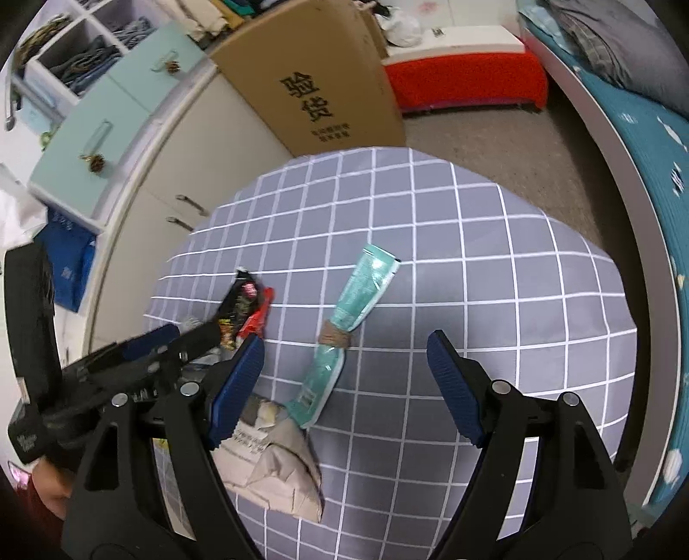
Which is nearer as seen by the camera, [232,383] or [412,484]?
[232,383]

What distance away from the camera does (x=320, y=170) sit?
0.283m

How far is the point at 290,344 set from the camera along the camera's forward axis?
0.220 m

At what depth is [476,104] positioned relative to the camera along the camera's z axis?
100.6 cm

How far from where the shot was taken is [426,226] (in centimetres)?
20.8

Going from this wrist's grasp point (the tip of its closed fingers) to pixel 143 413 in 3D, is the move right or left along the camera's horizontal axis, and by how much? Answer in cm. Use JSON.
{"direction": "left", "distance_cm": 6.5}

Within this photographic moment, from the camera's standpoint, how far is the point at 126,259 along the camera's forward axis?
0.469m

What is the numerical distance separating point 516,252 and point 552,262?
3.1cm

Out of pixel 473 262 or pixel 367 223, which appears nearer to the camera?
pixel 473 262

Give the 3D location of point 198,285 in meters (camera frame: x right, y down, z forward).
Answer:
(-0.190, 0.026, 0.303)

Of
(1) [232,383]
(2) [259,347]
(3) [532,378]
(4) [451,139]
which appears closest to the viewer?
(1) [232,383]

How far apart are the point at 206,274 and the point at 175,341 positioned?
191 mm

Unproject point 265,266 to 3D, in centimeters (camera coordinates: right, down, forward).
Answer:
(-8.3, 0.0, 26.5)

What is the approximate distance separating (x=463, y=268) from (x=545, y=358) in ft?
0.303

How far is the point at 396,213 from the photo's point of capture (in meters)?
0.224

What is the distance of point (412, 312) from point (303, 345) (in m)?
0.094

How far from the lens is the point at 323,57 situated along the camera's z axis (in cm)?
62.4

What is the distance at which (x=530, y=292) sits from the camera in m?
0.156

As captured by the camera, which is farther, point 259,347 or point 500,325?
point 500,325

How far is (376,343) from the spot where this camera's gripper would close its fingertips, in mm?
69

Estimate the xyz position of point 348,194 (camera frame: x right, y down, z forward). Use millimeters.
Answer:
(2, -69, 254)

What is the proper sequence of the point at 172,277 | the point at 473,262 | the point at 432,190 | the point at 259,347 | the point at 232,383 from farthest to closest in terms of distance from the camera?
the point at 172,277
the point at 432,190
the point at 473,262
the point at 259,347
the point at 232,383

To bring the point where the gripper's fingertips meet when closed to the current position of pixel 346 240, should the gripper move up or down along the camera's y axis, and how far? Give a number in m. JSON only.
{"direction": "up", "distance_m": 0.059}

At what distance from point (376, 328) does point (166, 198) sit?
66.3 centimetres

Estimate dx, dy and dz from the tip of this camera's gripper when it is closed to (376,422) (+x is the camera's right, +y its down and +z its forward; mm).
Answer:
(20, 77, 38)

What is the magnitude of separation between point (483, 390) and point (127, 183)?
2.724ft

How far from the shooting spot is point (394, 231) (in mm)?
219
